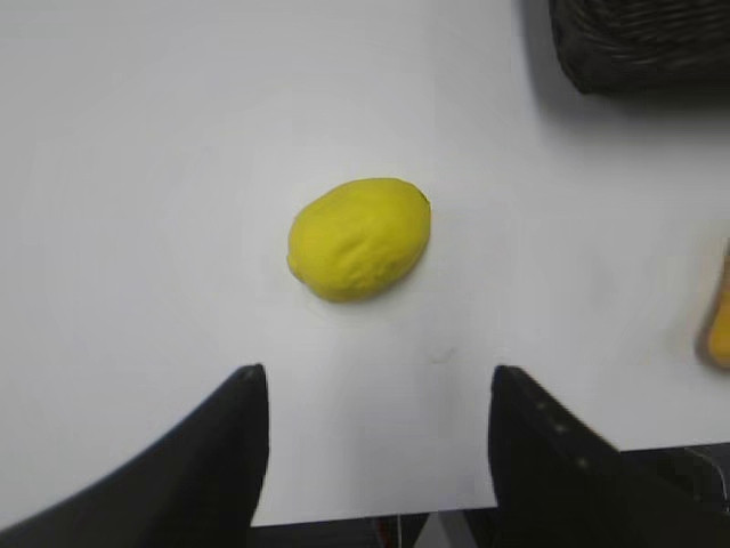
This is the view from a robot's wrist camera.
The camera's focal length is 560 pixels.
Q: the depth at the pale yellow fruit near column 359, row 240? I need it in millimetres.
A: 293 millimetres
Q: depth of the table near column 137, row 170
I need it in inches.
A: 14.4 inches
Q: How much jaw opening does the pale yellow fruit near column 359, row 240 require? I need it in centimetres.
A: 8.5 centimetres
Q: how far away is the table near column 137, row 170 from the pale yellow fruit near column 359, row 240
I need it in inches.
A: 6.7 inches
